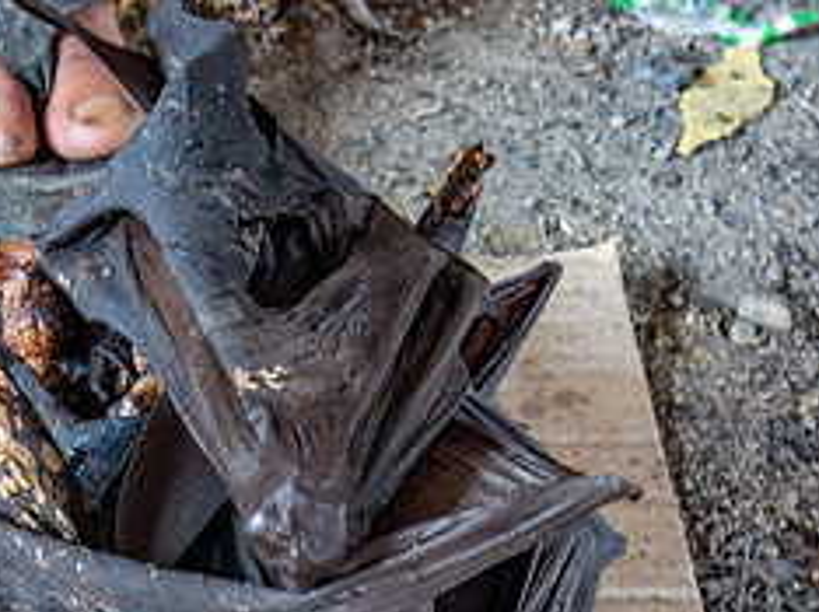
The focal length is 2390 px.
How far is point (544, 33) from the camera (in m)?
0.88
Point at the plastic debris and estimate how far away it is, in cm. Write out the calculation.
Location: (726, 99)
Opposite edges: (680, 155), (761, 50)
Size in the image = sqrt((761 - 680)**2 + (155 - 50)**2) = 133 px
Actual size ~ 4.7 cm
Depth = focal length * actual size / size in the image = 2390 * 4.7 / 133 = 84.5 cm
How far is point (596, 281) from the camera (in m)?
0.75
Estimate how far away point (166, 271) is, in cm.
51.2
